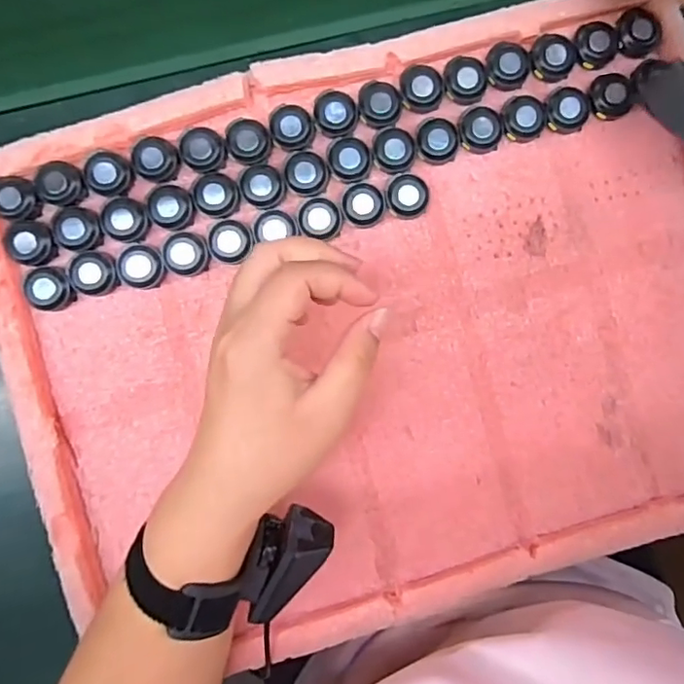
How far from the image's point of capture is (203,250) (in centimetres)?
36.8

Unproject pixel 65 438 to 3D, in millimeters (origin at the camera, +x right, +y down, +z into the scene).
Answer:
(-181, 62, 390)

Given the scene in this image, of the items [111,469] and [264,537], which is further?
[111,469]

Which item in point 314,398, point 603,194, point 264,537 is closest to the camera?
point 314,398

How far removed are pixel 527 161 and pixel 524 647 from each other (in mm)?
300

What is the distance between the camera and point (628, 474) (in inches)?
14.67

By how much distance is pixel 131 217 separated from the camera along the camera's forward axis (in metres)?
0.37

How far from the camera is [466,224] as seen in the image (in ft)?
1.21

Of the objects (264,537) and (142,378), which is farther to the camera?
(142,378)

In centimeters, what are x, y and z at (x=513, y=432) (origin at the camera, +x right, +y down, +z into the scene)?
(12.0, 6.3, 37.5)

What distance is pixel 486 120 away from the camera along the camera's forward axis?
0.35 meters

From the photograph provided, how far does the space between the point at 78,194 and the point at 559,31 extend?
34.1cm

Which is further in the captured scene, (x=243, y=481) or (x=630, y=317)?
(x=630, y=317)

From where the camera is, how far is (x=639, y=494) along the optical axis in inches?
14.66

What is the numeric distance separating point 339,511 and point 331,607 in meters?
0.06

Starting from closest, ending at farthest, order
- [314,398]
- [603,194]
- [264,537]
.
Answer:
[314,398] → [264,537] → [603,194]

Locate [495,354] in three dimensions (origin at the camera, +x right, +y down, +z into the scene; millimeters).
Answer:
(107, 8, 373)

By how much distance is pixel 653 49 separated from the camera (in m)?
0.35

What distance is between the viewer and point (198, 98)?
0.36 m

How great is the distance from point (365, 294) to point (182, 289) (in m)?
0.17

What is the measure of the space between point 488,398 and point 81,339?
0.913 ft

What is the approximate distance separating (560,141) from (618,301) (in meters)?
0.12

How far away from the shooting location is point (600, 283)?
1.196 ft
